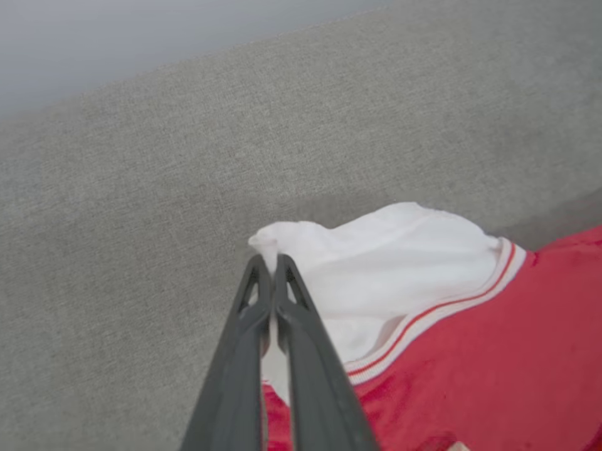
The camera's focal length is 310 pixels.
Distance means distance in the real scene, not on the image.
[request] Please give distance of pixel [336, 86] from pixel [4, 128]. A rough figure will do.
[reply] 240 millimetres
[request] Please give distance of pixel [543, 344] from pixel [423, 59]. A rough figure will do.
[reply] 216 millimetres
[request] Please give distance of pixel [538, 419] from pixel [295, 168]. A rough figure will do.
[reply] 224 millimetres
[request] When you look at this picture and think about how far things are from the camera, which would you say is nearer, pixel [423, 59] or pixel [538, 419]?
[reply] pixel [538, 419]
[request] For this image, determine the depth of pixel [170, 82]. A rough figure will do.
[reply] 211 millimetres
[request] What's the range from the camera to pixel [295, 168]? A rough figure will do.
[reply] 206 millimetres
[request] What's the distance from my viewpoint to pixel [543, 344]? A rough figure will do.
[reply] 206 millimetres
